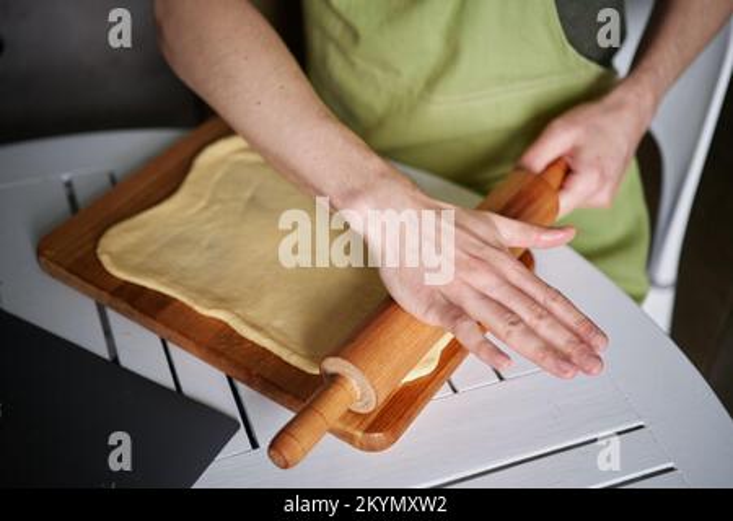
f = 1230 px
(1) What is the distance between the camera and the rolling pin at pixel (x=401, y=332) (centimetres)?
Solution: 87.1
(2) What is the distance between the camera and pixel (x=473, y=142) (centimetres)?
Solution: 118.4
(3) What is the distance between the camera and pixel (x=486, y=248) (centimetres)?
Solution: 90.9
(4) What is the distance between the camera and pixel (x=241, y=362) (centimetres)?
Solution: 90.7
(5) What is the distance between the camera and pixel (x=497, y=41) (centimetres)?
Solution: 110.8
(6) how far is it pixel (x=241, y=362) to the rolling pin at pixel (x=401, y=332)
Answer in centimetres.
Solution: 12.4
